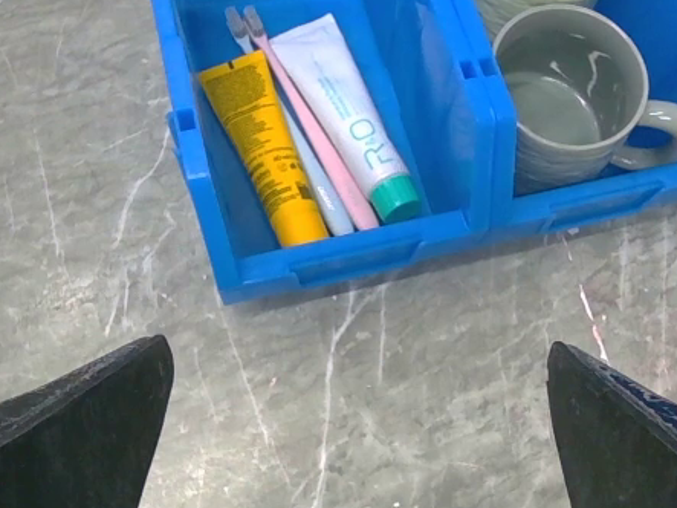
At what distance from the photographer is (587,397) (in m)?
0.116

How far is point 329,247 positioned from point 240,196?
89mm

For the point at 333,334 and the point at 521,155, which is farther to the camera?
the point at 333,334

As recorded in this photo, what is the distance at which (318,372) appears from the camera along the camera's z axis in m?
0.389

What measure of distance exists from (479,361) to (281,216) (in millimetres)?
147

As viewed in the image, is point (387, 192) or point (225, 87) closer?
point (387, 192)

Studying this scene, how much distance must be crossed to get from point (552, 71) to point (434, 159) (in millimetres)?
108

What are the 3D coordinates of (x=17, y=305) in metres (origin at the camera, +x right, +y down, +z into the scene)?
(-0.187, 0.030, 0.396)

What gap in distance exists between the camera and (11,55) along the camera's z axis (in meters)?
0.455

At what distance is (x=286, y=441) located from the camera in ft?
1.228

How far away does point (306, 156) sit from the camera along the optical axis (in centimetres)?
42.3

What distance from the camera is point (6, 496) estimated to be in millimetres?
87

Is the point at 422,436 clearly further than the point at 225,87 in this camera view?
No

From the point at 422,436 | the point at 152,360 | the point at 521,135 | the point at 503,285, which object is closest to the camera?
the point at 152,360

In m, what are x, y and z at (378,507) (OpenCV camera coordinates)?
(0.023, 0.142, 0.364)

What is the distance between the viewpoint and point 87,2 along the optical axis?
0.473 m

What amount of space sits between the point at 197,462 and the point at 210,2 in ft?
1.014

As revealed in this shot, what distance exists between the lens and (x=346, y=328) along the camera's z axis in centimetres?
39.9

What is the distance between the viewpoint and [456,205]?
1.220 feet

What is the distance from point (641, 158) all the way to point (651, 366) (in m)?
0.130

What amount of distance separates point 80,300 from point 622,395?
356 mm

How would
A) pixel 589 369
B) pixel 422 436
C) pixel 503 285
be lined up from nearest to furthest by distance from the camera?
pixel 589 369
pixel 422 436
pixel 503 285

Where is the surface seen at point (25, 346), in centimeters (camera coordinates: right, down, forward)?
(-17.9, 5.3, 38.7)
